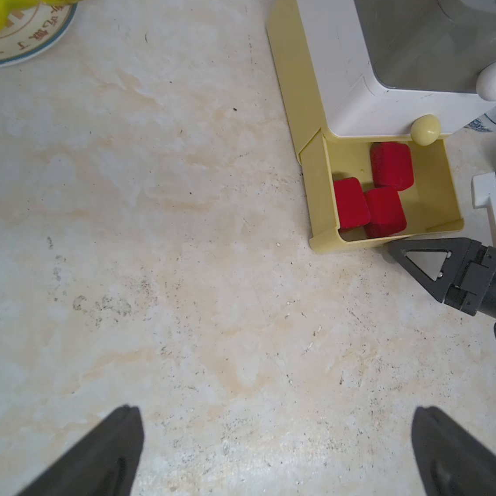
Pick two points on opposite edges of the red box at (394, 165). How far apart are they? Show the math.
Actual size ≈ 5.1 cm
Edge pixels: (372, 169), (411, 163)
Apparent size = √((411 - 372)² + (169 - 163)²) = 39 px
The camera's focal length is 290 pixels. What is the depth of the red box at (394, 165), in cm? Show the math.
Distance = focal length · actual size / apparent size = 290 · 5.1 / 39 = 37.9 cm
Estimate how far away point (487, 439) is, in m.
0.41
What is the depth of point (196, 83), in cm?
33.9
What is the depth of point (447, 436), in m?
0.08
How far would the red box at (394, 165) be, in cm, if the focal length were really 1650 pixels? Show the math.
Distance = focal length · actual size / apparent size = 1650 · 5.1 / 39 = 215.8 cm
